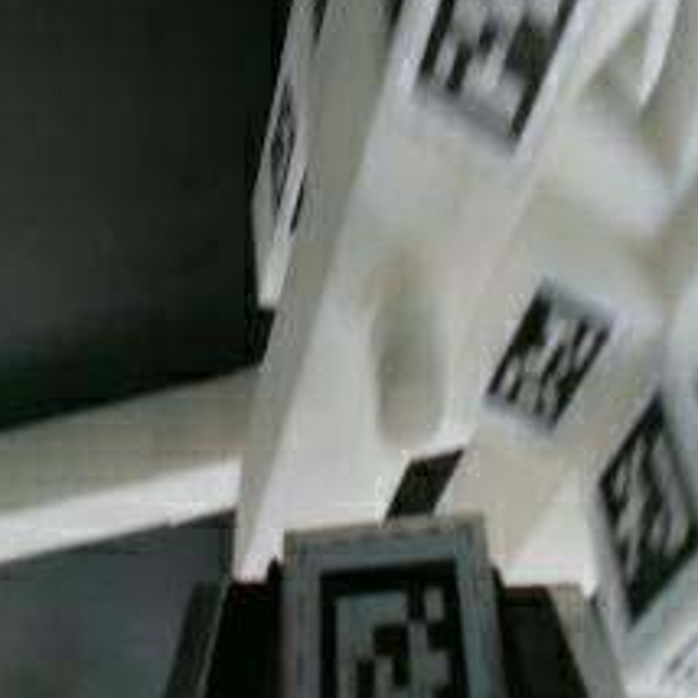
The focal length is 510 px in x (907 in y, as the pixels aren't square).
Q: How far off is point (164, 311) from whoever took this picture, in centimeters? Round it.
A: 24 centimeters
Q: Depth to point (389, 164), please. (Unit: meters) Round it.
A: 0.09 meters
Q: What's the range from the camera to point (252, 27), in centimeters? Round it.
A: 18 centimeters
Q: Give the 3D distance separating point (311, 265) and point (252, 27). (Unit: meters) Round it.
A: 0.09 meters
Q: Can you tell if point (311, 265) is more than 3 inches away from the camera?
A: yep
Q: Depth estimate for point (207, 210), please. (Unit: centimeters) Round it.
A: 22 centimeters
